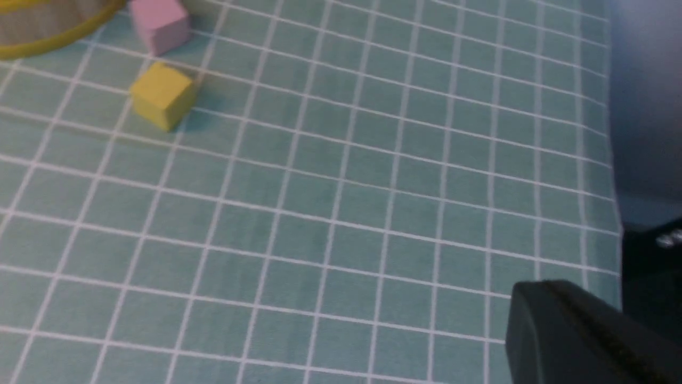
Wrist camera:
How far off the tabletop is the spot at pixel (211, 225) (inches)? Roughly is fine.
0 inches.
